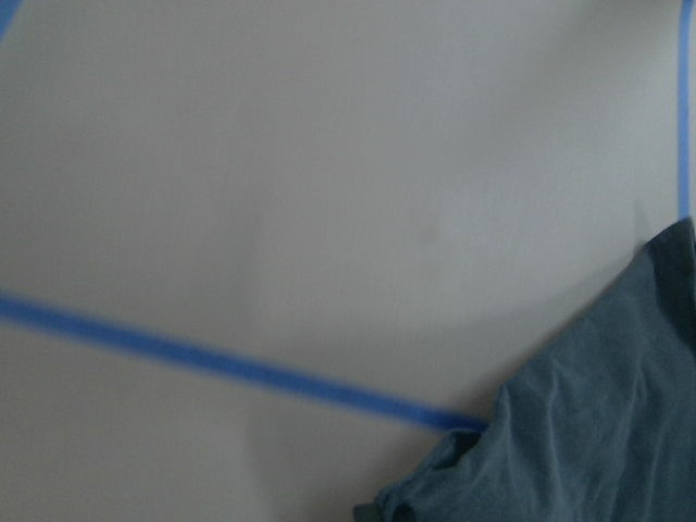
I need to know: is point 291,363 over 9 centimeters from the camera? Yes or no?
yes
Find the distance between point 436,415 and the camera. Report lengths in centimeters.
I'd say 23.9 centimeters.
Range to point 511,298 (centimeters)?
26.6 centimeters, roughly.
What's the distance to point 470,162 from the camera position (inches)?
Its depth is about 10.9 inches.
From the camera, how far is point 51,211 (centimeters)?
Looks like 20.9 centimeters.
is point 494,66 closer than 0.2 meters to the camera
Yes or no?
no
